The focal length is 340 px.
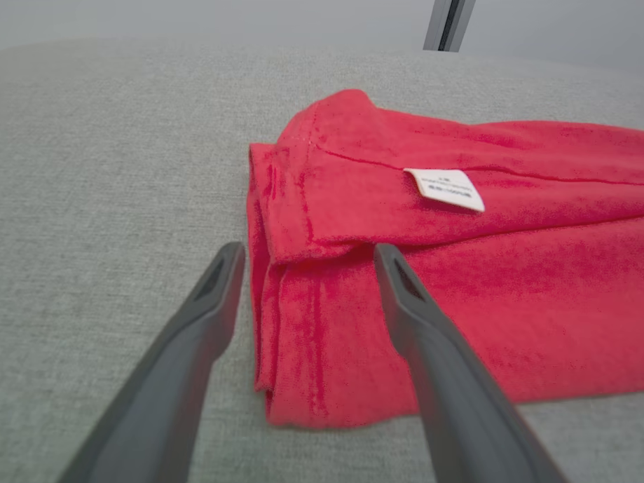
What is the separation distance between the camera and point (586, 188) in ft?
0.565

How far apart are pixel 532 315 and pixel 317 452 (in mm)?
96

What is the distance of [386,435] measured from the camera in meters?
0.108

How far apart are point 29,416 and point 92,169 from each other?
0.122 meters

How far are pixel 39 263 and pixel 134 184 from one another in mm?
54

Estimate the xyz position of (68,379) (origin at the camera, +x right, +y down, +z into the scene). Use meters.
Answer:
(-0.084, 0.046, 0.113)

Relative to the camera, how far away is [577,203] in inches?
6.36

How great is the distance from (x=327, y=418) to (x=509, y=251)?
0.334 ft

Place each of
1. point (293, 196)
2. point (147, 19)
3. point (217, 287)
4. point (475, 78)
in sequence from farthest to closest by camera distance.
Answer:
point (147, 19)
point (475, 78)
point (293, 196)
point (217, 287)

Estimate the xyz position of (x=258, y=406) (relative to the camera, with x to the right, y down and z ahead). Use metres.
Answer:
(-0.020, 0.053, 0.112)

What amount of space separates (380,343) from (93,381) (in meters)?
0.098

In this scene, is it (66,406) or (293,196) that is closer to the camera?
(66,406)

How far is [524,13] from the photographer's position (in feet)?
1.917

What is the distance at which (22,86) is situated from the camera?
255 millimetres

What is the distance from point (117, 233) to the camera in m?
0.151

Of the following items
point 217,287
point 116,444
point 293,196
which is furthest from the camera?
point 293,196

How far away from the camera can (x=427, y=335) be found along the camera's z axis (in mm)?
74

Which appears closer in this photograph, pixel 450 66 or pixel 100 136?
pixel 100 136

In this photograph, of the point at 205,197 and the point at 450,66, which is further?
the point at 450,66

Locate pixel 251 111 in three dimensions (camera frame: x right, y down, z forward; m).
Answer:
(-0.047, -0.086, 0.225)

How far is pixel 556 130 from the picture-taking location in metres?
0.209

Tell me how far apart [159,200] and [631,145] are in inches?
11.00

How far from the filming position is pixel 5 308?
12.7cm
